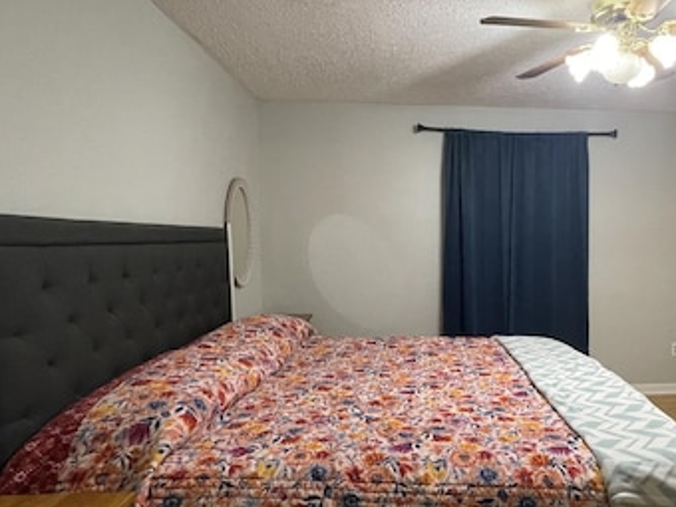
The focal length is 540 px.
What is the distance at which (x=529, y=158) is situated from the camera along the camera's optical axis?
4.00m

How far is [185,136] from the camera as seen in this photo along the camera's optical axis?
117 inches

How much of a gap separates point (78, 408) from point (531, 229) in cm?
327

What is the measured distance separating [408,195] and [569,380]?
2356 mm

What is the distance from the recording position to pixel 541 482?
4.29ft

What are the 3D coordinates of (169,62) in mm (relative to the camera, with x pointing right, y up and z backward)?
(-730, 876, -2776)

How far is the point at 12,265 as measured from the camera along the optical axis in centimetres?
162

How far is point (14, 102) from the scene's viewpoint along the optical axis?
181 cm

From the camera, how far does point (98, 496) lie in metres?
1.38

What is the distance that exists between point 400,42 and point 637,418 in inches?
85.0

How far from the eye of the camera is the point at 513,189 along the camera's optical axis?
4.01 meters

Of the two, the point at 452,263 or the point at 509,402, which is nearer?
the point at 509,402

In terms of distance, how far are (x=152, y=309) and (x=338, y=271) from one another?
2.05m

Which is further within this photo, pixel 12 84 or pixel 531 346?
pixel 531 346

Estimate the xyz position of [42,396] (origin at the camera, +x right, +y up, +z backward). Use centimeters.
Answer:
(-79, -40, -169)

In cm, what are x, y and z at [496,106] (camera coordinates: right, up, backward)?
(122, 112, -399)

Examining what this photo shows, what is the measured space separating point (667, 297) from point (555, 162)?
4.77ft

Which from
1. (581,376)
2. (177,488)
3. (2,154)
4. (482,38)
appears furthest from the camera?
(482,38)

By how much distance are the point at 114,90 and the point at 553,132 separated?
3022mm

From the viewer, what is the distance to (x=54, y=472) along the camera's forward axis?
60.3 inches

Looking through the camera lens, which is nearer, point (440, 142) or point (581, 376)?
point (581, 376)

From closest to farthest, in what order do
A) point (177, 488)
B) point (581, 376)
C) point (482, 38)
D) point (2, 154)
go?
point (177, 488)
point (2, 154)
point (581, 376)
point (482, 38)

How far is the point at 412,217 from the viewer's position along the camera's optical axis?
415 cm
